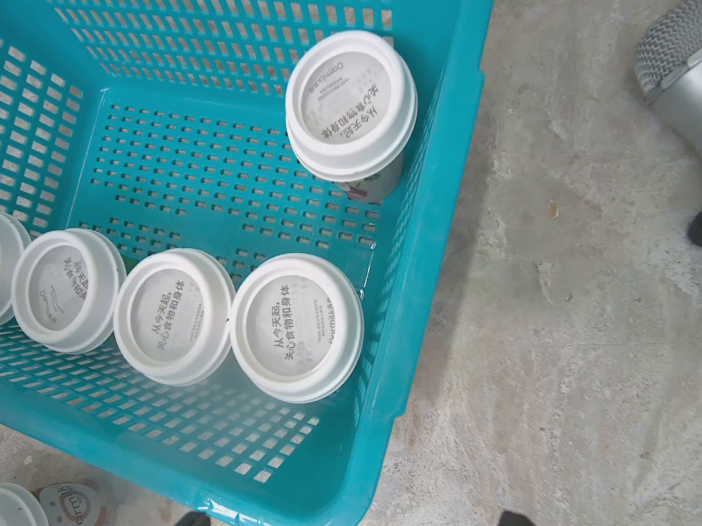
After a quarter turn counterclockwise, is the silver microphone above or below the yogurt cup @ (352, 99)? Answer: above
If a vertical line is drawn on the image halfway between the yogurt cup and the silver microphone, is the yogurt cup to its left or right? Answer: left
